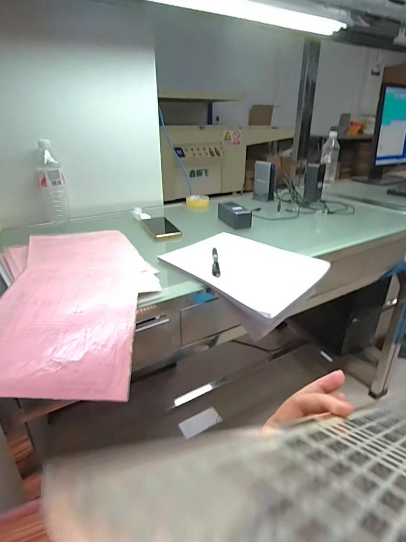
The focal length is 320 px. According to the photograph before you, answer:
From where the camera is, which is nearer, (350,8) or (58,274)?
(58,274)

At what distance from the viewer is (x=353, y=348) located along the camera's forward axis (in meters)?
1.33

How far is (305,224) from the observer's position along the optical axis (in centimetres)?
141.8

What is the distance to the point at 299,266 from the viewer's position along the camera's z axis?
641 millimetres

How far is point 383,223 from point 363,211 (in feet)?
0.40

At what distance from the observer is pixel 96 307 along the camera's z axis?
0.52 metres

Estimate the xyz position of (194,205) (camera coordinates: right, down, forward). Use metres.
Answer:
(-0.032, -0.240, 1.164)

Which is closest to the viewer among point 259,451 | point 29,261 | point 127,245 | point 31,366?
point 259,451

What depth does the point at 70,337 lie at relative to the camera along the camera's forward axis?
0.47m

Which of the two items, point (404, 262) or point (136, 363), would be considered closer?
point (136, 363)

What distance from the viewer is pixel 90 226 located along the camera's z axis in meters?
0.96

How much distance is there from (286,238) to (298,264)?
0.77m

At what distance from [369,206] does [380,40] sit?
0.67 meters

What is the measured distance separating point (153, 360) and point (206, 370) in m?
0.79

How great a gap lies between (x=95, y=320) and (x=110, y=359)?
7.0cm

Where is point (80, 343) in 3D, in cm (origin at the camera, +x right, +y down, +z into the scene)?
(-18.1, 10.7, 46.9)

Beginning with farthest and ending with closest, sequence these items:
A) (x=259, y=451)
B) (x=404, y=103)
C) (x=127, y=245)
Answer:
1. (x=404, y=103)
2. (x=127, y=245)
3. (x=259, y=451)

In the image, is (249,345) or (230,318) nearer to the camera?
(230,318)

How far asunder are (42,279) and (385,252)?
0.85 m

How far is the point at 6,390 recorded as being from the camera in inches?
16.18

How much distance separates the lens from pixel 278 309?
0.54 m

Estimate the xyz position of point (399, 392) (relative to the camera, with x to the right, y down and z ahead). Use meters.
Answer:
(0.978, 0.606, 1.584)

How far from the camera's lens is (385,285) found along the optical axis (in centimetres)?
124.5
